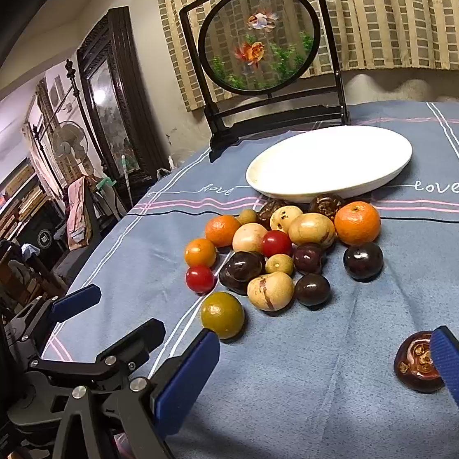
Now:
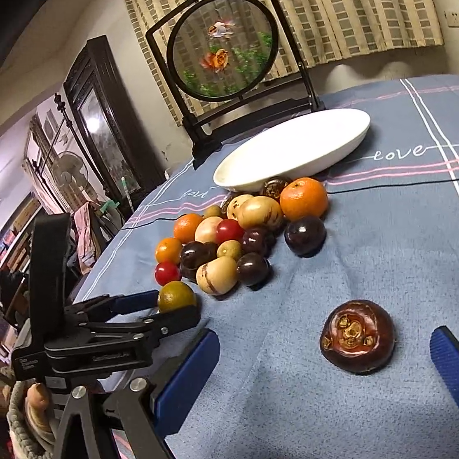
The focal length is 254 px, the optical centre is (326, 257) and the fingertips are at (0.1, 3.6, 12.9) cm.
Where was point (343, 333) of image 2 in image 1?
[419, 359]
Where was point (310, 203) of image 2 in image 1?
[368, 229]
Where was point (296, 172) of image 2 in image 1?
[346, 192]
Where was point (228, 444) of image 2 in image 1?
out of view
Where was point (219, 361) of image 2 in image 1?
[284, 380]
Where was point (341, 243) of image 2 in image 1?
[396, 272]
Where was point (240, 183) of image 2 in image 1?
[283, 192]
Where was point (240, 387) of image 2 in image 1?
[318, 408]
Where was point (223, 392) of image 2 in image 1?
[297, 414]
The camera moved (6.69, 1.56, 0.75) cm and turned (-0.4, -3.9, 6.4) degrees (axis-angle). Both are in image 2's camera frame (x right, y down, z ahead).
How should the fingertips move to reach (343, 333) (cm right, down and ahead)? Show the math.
Match in image 1: (419, 359)
Lens distortion: too large to triangulate
Depth ~ 13.3 cm
Right of the camera ~ 1.0 cm
Down from the camera ~ 4.1 cm
Offset = (right, down, depth) - fingertips = (1.0, 4.1, 13.3) - (0.1, 3.6, 12.9) = (0.9, 0.5, 0.4) cm
Between the fingers? yes
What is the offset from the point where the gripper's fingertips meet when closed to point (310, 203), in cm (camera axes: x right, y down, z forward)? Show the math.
Match in image 1: (368, 229)
Lens distortion: small
With the camera's turn undone = (368, 229) rotated by (0.4, 3.9, -6.4) degrees = (382, 221)
Parallax in x = 382 - 310 = 72 px
Pixels from centre = 382 - 326 = 56 px
Depth = (focal length * move right - pixels from centre * move ahead) / parallax = (254 * 6.69 - 56 * 0.75) / 72 = (1699.26 - 42) / 72 = 1657.26 / 72 = 23.0 cm
Right of the camera = (x - centre x) * depth / focal length = (310 - 326) * 23.0 / 254 = -1.4 cm
Down from the camera = (y - centre y) * depth / focal length = (203 - 257) * 23.0 / 254 = -4.9 cm
Offset = (right, down, depth) - fingertips = (-1.4, -4.9, 23.0) - (0.1, 3.6, 12.9) = (-1.5, -8.5, 10.1) cm
Between the fingers? no
